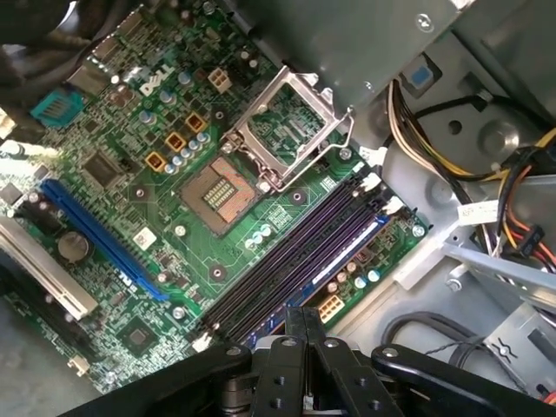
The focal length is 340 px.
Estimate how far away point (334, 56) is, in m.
0.166
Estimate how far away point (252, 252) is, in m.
0.234
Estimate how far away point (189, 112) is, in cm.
22.8
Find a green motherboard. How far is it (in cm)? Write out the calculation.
Pixel: (135, 156)
Edges: (34, 325), (270, 61)
Span in the image = sqrt((270 - 34)^2 + (325 - 61)^2) = 354 px
True span: about 24.3 cm
Depth = focal length * true span / span in the image = 340 * 24.3 / 354 = 23.3 cm
